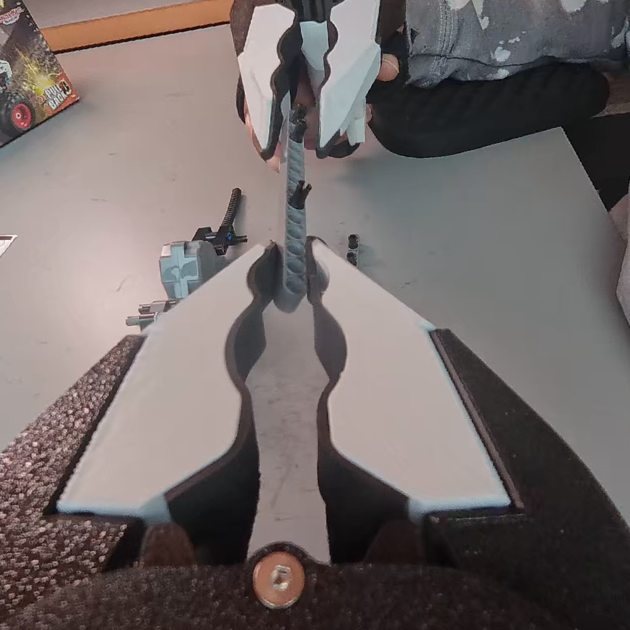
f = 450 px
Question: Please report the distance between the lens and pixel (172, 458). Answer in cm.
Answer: Looking through the camera, pixel (172, 458) is about 7.0 centimetres away.

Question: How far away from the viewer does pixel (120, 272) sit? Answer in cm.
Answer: From the viewpoint of this photo, pixel (120, 272) is 31.8 centimetres away.

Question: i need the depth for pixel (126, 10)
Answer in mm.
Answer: The distance between the lens and pixel (126, 10) is 610 millimetres.

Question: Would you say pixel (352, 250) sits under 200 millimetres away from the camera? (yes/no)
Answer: no

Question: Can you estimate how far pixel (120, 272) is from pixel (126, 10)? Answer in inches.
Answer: distance from pixel (126, 10) to pixel (120, 272) is roughly 20.4 inches

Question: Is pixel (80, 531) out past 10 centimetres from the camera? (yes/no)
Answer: no

